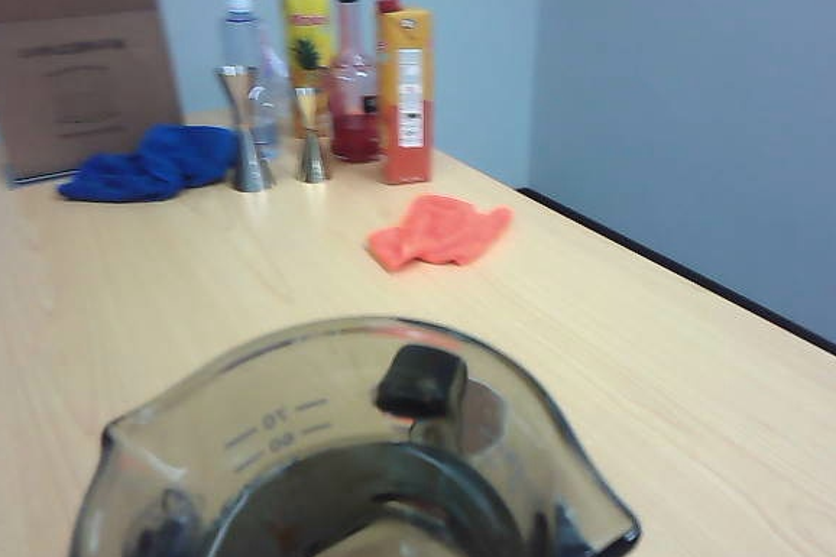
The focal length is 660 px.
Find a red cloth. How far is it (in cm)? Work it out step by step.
Location: (440, 232)
Endpoints: (370, 237), (508, 223)
Span in the image = √((508 - 370)² + (237 - 223)²) = 139 px
Real span ≈ 17.0 cm
Distance = focal length × real span / span in the image = 660 × 17.0 / 139 = 80.7 cm
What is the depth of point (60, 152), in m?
0.95
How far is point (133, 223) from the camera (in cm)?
82.7
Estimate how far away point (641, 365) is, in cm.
57.7
